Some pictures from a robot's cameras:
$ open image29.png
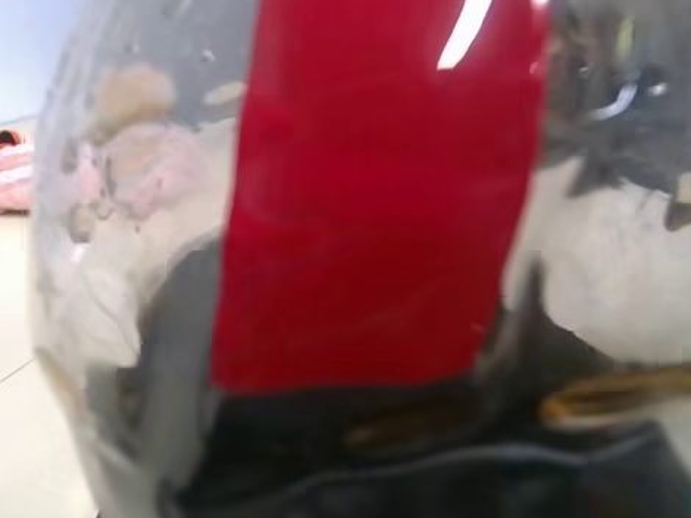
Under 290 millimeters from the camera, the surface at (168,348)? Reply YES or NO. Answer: YES
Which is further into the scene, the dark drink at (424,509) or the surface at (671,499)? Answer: the surface at (671,499)
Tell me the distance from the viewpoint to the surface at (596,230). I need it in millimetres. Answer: roughly 152 millimeters
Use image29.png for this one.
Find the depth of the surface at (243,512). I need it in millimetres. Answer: roughly 81 millimeters
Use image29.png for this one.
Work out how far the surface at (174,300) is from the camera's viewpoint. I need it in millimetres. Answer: roughly 133 millimeters
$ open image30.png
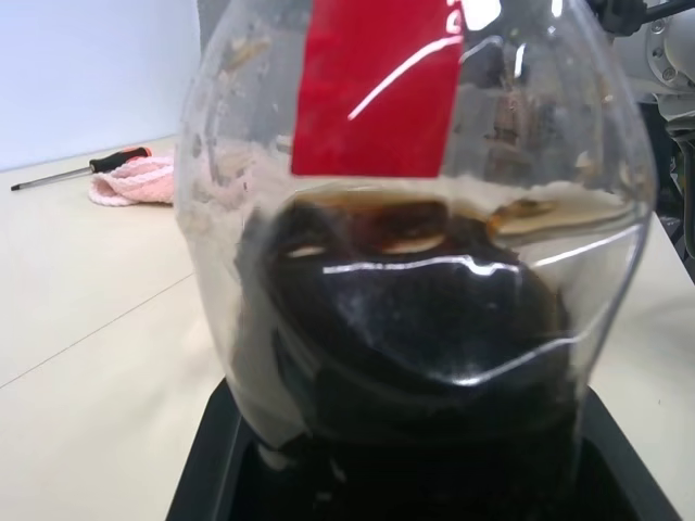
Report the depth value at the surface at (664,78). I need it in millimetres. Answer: roughly 258 millimeters
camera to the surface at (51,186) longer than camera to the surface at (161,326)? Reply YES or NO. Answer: YES
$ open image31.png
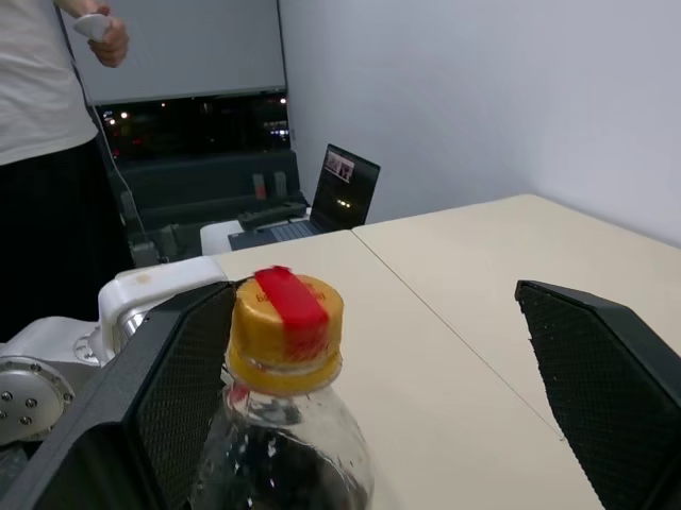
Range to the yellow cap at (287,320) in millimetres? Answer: roughly 94 millimeters
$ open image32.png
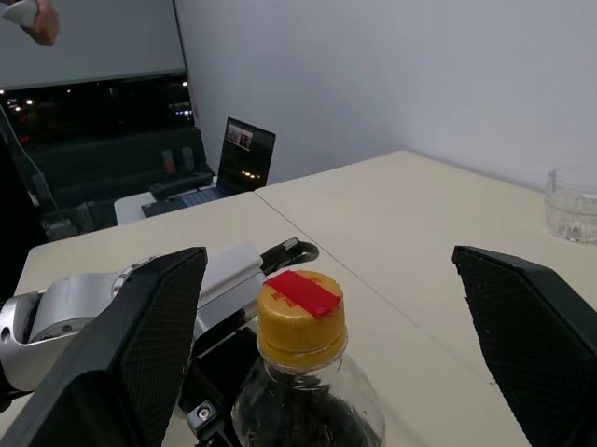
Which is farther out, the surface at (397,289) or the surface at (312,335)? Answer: the surface at (397,289)
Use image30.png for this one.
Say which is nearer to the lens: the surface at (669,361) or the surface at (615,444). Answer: the surface at (615,444)
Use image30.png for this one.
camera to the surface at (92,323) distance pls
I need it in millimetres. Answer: roughly 286 millimeters
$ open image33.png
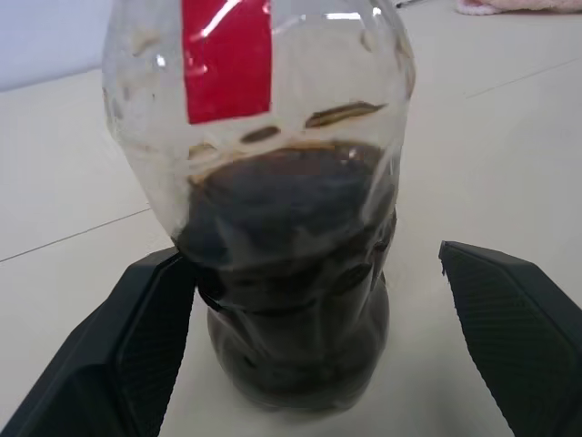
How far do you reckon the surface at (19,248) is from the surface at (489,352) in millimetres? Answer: roughly 233 millimeters
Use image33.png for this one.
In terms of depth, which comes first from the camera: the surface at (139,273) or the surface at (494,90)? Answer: the surface at (139,273)
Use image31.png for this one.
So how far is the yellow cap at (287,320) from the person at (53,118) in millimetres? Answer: roughly 939 millimeters
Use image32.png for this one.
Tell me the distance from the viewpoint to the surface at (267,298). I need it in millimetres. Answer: roughly 111 millimeters
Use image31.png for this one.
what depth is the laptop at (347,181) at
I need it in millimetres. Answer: roughly 896 millimeters
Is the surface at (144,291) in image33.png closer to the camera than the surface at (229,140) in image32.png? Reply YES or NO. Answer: YES
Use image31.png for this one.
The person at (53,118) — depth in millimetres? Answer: roughly 808 millimeters
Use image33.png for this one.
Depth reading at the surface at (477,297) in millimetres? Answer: roughly 83 millimeters
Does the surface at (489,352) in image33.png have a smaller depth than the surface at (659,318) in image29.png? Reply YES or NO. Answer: YES
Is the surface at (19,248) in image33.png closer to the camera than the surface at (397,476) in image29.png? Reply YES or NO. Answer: NO
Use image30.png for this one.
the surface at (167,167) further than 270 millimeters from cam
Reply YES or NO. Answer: YES
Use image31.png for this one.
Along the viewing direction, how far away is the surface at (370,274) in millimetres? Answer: roughly 545 millimeters
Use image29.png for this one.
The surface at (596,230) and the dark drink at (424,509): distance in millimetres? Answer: roughly 103 millimeters
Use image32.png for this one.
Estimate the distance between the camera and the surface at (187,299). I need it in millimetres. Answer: roughly 87 millimeters
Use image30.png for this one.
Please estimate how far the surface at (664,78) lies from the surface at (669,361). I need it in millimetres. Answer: roughly 190 millimeters
